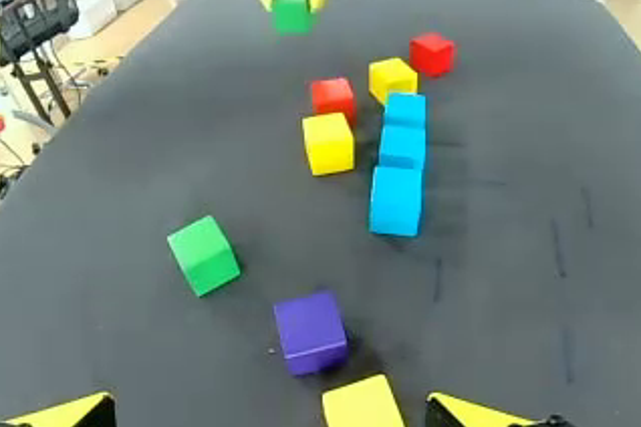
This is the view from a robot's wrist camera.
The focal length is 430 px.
Going straight to the green cube at x=206, y=260 from the red cube at x=430, y=49, does the wrist move toward the image's left or right side?
[A] right [B] left
B
Which word wrongly describes where the blue cube at x=396, y=186 is relative to the green cube at x=206, y=260, right or left?
[A] right [B] left
B
Would a robot that believes the red cube at x=430, y=49 is further left than the purple cube at x=309, y=327 in this view be mistaken?
[A] no [B] yes
B
Under the rule 'ignore the red cube at x=430, y=49 unless it is the nearer of it and the green cube at x=206, y=260 to the lens', is the red cube at x=430, y=49 ignored?
[A] no [B] yes
B
If the picture were mirrored top-to-bottom, would the yellow cube at x=363, y=417 then sit nearer the bottom edge than the red cube at x=430, y=49?
[A] yes [B] no
B
